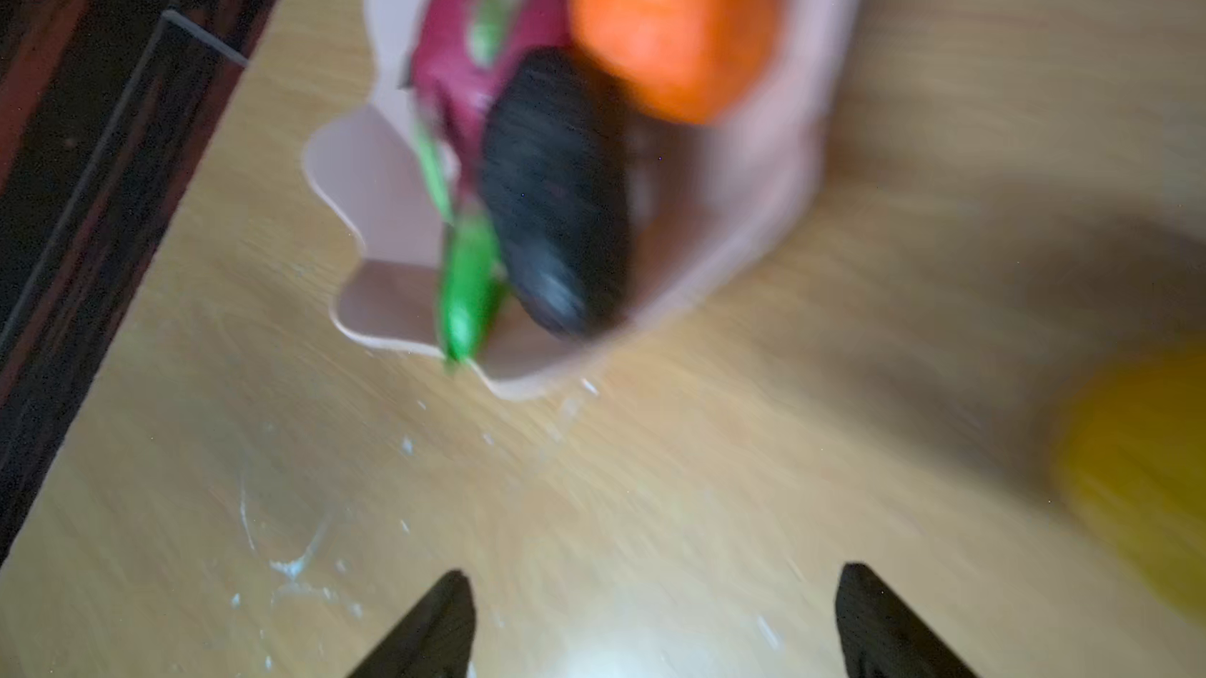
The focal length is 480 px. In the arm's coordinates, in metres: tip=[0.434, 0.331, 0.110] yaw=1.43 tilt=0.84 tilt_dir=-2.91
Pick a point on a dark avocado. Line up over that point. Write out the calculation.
Dark avocado: at (553, 168)
Going straight down, the gripper lands at: (739, 542)
Offset right in the picture ≈ -0.027 m
Offset up in the picture ≈ 0.097 m
Picture right, in the arm's axes = (cos(yaw), sin(yaw)) = (cos(1.43), sin(1.43)) = (0.140, 0.990)
Picture up, in the arm's axes = (-sin(yaw), cos(yaw)) = (-0.990, 0.140)
Move = offset right × picture right + offset up × picture up = -0.027 × (0.140, 0.990) + 0.097 × (-0.990, 0.140) = (-0.100, -0.013) m
New position = tip + move = (0.434, 0.331) + (-0.100, -0.013) = (0.334, 0.318) m
Distance to move = √((-0.100)² + (-0.013)²) = 0.101 m
Lined up already (within 0.02 m)? 0.101 ≥ 0.02, so no
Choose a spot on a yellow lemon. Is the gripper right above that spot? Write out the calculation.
Yellow lemon: at (1192, 441)
Going straight down, the gripper lands at: (739, 542)
Offset right in the picture ≈ 0.113 m
Offset up in the picture ≈ 0.028 m
Picture right, in the arm's axes = (cos(yaw), sin(yaw)) = (cos(1.43), sin(1.43)) = (0.140, 0.990)
Picture up, in the arm's axes = (-sin(yaw), cos(yaw)) = (-0.990, 0.140)
Move = offset right × picture right + offset up × picture up = 0.113 × (0.140, 0.990) + 0.028 × (-0.990, 0.140) = (-0.012, 0.116) m
New position = tip + move = (0.434, 0.331) + (-0.012, 0.116) = (0.422, 0.447) m
Distance to move = √((-0.012)² + 0.116²) = 0.117 m
Lined up (within 0.02 m)? 0.117 ≥ 0.02, so no
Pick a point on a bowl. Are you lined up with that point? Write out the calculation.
Bowl: at (725, 183)
Going straight down, the gripper lands at: (739, 542)
Offset right in the picture ≈ 0.008 m (measured in the arm's xy plane; from this camera angle, the point appears left of the landing spot)
Offset up in the picture ≈ 0.124 m
Picture right, in the arm's axes = (cos(yaw), sin(yaw)) = (cos(1.43), sin(1.43)) = (0.140, 0.990)
Picture up, in the arm's axes = (-sin(yaw), cos(yaw)) = (-0.990, 0.140)
Move = offset right × picture right + offset up × picture up = 0.008 × (0.140, 0.990) + 0.124 × (-0.990, 0.140) = (-0.122, 0.025) m
New position = tip + move = (0.434, 0.331) + (-0.122, 0.025) = (0.312, 0.356) m
Distance to move = √((-0.122)² + 0.025²) = 0.125 m
Lined up (within 0.02 m)? 0.125 ≥ 0.02, so no
